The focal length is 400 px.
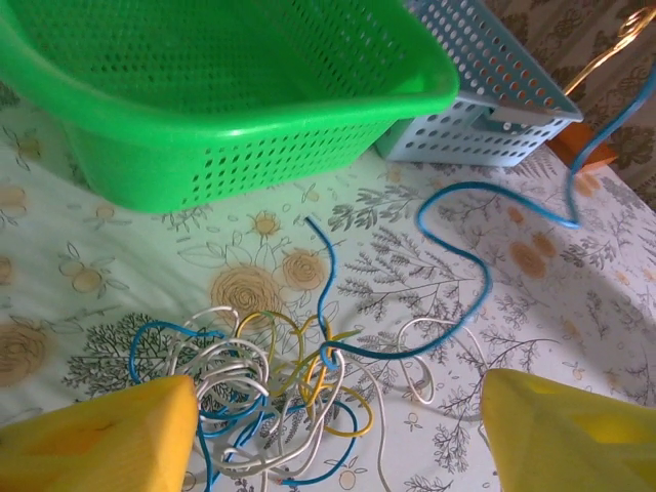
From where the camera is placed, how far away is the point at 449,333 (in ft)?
0.88

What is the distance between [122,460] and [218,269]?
16.2cm

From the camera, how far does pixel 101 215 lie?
21.2cm

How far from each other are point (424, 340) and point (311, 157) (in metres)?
0.14

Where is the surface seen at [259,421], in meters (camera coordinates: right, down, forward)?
(-0.033, 0.080, 0.182)

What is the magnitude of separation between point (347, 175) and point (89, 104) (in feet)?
0.69

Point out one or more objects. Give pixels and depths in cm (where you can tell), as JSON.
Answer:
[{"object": "blue cable", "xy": [460, 252]}, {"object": "cables", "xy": [261, 384]}, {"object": "green basket", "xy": [226, 92], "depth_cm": 30.5}]

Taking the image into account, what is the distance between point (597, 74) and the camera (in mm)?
623

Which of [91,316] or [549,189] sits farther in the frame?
[549,189]

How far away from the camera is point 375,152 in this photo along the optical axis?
35.0 cm

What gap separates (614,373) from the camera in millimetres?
315

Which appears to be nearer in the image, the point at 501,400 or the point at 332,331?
the point at 501,400

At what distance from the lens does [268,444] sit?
182 millimetres

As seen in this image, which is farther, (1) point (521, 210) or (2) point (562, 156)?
(2) point (562, 156)

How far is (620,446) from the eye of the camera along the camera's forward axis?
0.197 feet

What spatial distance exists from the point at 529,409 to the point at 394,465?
5.96 inches

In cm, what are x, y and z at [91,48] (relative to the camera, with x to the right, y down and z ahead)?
(-16.6, -13.7, 27.3)

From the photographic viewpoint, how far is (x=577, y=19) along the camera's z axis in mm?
626
